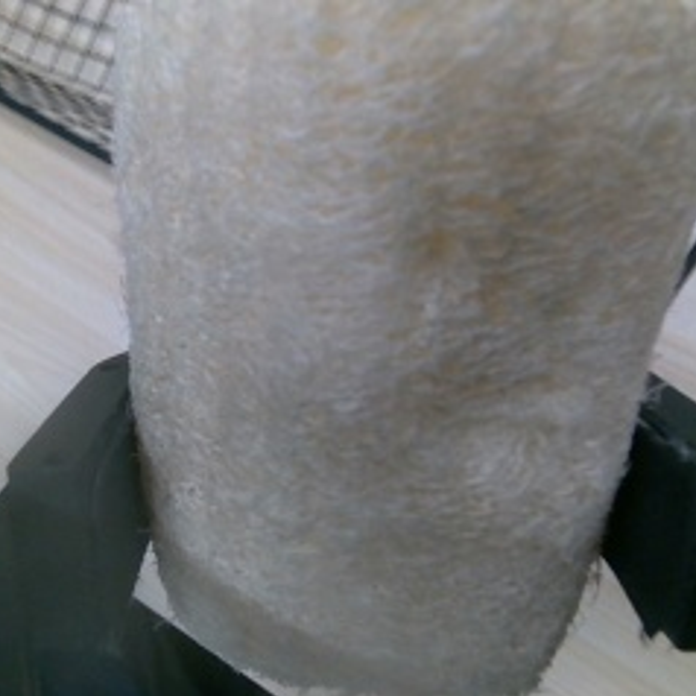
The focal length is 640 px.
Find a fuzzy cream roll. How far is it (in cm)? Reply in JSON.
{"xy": [410, 168], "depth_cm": 4.9}
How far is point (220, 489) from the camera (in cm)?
6.9
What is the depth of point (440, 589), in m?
0.069
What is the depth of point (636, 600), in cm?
8.0
